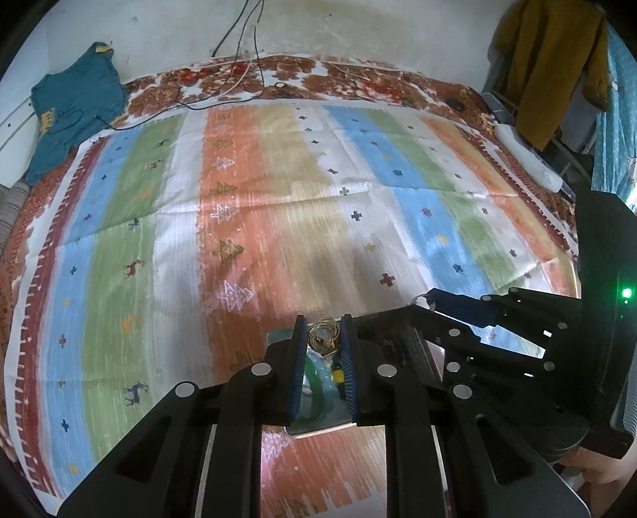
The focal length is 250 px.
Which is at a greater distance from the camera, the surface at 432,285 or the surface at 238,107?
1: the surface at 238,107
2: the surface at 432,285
1
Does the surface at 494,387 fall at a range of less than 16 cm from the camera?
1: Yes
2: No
1
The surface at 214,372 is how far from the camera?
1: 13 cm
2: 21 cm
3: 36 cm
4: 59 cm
2
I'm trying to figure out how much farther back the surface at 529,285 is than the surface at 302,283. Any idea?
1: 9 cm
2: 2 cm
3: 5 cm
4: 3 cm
3
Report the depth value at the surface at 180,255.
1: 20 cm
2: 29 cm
2
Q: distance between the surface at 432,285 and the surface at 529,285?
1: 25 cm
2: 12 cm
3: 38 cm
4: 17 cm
1
